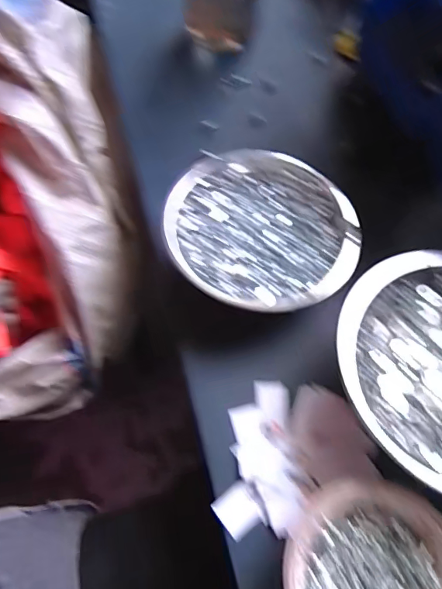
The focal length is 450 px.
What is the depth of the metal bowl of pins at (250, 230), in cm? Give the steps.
Endpoints: (162, 230), (361, 230)
Actual span ≈ 18.9 cm
Apparent span = 361 − 162 = 199 px
Distance from the camera = focal length × actual span ÷ apparent span = 450 × 18.9 ÷ 199 = 42.7 cm
